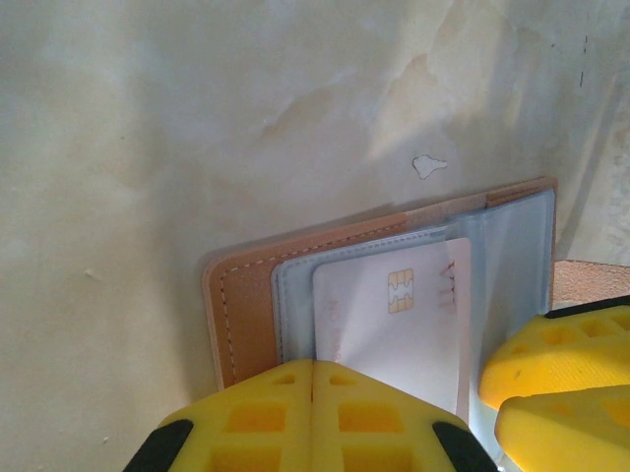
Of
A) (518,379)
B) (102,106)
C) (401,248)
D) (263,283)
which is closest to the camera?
(102,106)

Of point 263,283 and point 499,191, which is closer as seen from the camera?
point 263,283

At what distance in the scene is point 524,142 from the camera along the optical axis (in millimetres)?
149

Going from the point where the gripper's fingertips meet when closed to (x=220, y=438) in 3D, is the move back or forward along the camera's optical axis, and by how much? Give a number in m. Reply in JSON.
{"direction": "back", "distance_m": 0.034}

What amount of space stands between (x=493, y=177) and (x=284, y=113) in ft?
0.300

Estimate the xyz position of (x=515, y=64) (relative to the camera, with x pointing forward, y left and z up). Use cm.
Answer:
(13.6, -7.4, 6.2)

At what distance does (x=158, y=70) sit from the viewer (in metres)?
0.067

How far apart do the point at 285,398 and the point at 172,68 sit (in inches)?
2.51

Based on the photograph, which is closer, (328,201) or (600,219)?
(328,201)

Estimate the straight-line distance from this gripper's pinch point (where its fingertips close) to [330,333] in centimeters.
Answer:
1.2

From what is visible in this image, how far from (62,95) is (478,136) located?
119 millimetres

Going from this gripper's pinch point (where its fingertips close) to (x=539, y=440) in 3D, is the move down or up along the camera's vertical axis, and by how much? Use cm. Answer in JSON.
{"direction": "down", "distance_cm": 1.8}

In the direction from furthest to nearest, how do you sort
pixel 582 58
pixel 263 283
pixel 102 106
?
pixel 582 58
pixel 263 283
pixel 102 106

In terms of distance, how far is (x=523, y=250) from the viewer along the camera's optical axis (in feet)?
0.482

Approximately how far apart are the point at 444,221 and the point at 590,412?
0.061 meters

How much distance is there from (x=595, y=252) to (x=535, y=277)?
0.096 metres

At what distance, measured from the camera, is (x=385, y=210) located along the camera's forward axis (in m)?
0.108

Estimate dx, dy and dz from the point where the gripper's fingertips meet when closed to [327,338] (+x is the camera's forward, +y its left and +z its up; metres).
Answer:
(0.001, -0.004, 0.010)

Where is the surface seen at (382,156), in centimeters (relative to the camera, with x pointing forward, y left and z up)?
(10.4, -2.0, 2.2)

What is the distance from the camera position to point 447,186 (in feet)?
0.406

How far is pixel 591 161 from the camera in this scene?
194 mm

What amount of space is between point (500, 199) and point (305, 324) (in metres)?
0.090

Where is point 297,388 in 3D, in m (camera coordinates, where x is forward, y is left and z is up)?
(0.076, 0.002, -0.029)

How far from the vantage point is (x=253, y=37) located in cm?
7.7

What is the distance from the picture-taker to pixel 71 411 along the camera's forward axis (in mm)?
68

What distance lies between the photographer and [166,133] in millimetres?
70

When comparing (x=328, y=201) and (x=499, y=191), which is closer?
(x=328, y=201)
